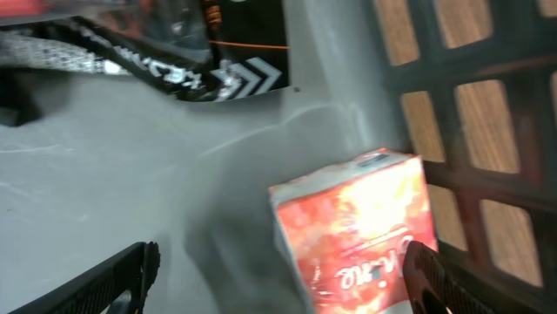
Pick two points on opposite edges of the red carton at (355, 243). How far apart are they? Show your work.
Physical size ≈ 5.0 cm
Edges: (295, 262), (431, 220)
Size in the image = √((431 - 295)² + (262 - 220)²) = 142 px
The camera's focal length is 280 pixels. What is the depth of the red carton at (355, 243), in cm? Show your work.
Depth = focal length × physical size / size in the image = 280 × 5.0 / 142 = 9.9 cm
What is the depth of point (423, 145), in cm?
10.1
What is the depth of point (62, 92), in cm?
10.3
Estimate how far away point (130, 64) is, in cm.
9.2
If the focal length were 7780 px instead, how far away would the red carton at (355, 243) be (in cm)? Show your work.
Depth = focal length × physical size / size in the image = 7780 × 5.0 / 142 = 273.9 cm
